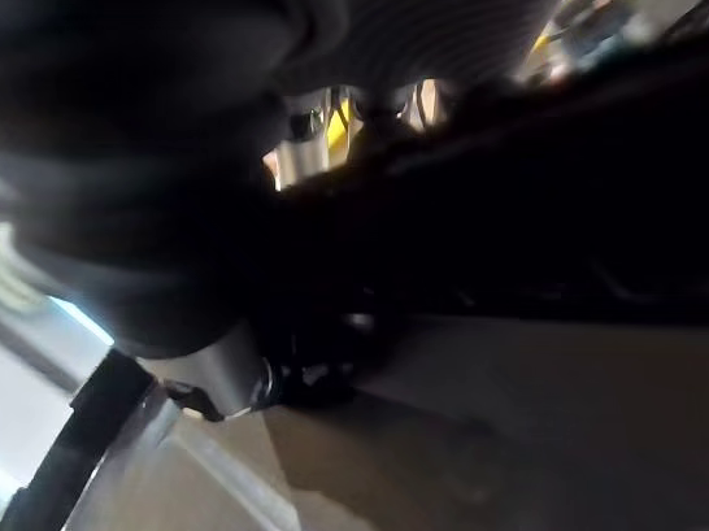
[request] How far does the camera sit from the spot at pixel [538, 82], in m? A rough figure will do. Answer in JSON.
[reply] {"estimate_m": 0.05}
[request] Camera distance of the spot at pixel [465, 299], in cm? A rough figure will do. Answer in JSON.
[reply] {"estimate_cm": 8}
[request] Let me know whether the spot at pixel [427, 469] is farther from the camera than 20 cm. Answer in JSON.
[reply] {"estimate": false}
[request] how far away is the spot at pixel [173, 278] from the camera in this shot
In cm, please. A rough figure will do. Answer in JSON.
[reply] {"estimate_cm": 6}
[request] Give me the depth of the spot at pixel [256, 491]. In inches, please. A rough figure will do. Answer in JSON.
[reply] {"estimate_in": 4}
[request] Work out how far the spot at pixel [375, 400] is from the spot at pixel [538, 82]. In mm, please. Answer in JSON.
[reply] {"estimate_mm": 70}
